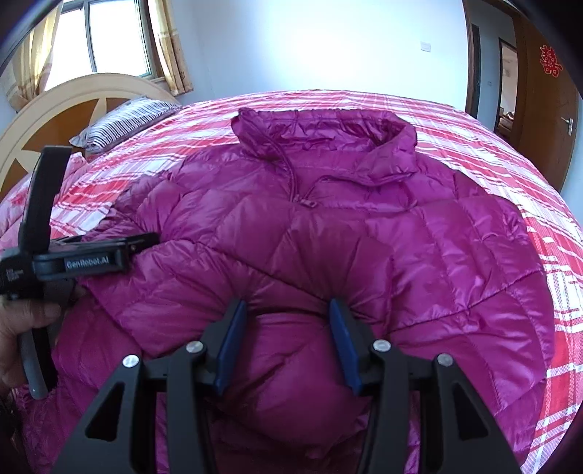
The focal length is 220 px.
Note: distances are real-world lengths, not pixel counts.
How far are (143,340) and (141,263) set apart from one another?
0.054 m

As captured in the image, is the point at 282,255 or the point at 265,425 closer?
the point at 265,425

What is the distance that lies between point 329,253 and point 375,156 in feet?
0.388

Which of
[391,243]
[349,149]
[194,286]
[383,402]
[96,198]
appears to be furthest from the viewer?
[96,198]

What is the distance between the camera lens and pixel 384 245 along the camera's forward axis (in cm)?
12.4

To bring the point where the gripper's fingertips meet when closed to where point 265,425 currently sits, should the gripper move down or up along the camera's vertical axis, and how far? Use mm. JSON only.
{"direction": "down", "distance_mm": 33}

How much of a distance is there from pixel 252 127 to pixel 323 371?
0.736 ft

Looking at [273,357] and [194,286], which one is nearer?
[273,357]

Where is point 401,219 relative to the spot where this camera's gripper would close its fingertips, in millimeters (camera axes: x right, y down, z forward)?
(81, -57, 13)

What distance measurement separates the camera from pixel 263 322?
10.2 cm

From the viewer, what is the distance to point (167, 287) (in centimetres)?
10.5

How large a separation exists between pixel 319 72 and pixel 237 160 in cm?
193.7

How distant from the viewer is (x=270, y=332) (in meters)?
0.098

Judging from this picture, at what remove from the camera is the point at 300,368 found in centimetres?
8.3

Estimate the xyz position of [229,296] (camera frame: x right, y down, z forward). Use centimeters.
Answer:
(-2.9, 2.5, 11.0)

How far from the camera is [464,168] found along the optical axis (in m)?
0.236

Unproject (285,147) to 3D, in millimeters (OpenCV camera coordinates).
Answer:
(0, -130, 267)

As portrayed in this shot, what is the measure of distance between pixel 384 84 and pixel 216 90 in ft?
5.311

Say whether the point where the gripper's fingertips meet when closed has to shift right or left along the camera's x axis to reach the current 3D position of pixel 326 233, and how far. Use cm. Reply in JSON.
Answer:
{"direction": "right", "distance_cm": 2.2}

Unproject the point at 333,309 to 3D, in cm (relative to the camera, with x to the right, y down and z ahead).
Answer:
(2.2, 2.7, 9.6)

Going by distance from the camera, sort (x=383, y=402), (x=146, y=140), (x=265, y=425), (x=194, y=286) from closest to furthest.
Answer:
(x=383, y=402) < (x=265, y=425) < (x=194, y=286) < (x=146, y=140)

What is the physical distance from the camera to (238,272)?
11.5cm

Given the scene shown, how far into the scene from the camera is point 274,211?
0.132 meters

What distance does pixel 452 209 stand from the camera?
13.9 cm

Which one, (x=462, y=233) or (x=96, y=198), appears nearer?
(x=462, y=233)

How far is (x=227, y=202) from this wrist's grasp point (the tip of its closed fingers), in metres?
0.081

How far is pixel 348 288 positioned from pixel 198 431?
0.091 meters
